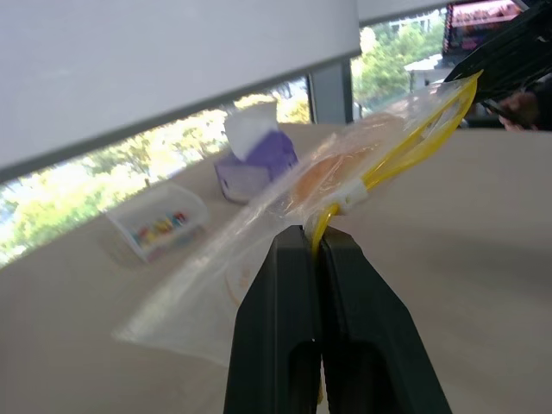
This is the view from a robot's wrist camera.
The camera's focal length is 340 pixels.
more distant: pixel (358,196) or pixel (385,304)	Pixel (358,196).
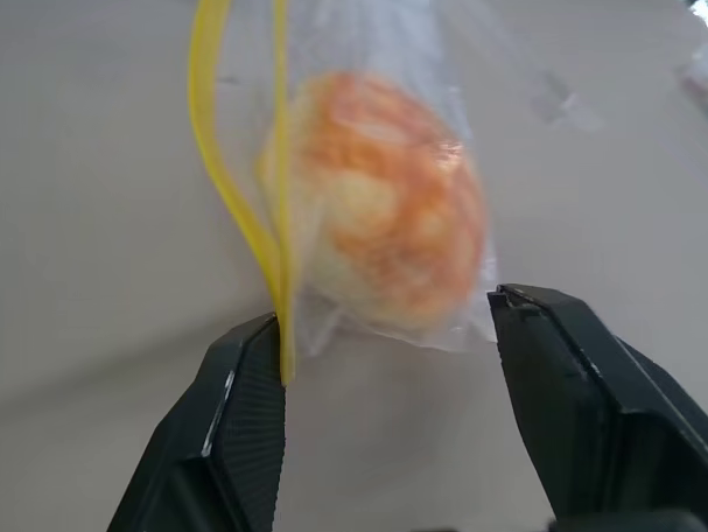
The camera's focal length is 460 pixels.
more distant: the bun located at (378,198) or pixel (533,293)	The bun located at (378,198).
